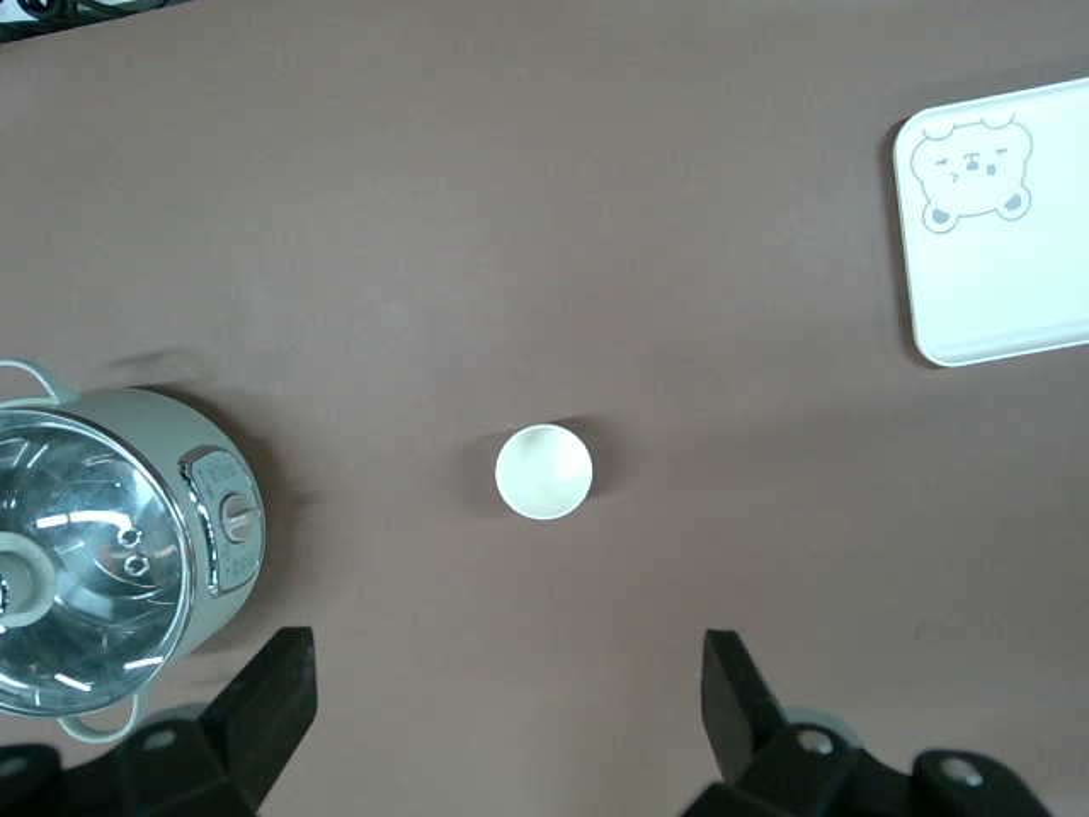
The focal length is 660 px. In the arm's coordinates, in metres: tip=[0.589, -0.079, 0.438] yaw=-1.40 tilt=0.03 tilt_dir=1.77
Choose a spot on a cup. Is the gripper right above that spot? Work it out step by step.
Cup: at (541, 467)
Going straight down, the gripper lands at: (552, 447)
Error right in the picture ≈ -0.010 m
Error up in the picture ≈ -0.019 m
Picture right, in the arm's axes = (cos(yaw), sin(yaw)) = (cos(-1.40), sin(-1.40)) = (0.170, -0.985)
Picture up, in the arm's axes = (-sin(yaw), cos(yaw)) = (0.985, 0.170)
Move = error right × picture right + error up × picture up = -0.010 × (0.170, -0.985) + (-0.019) × (0.985, 0.170) = (-0.020, 0.007) m
Goal = tip + move = (0.589, -0.079) + (-0.020, 0.007) = (0.569, -0.072) m
Length of the move = √((-0.020)² + 0.007²) = 0.021 m
Lined up (within 0.02 m)? 0.021 ≥ 0.02, so no
